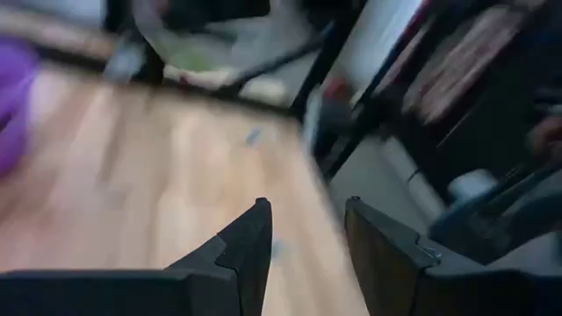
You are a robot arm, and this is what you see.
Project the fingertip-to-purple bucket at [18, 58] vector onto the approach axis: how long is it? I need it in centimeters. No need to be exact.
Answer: 28 cm
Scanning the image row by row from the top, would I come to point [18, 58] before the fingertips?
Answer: yes
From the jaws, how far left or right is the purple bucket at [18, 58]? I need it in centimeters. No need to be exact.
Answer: left 34 cm
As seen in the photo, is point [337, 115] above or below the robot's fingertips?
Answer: above
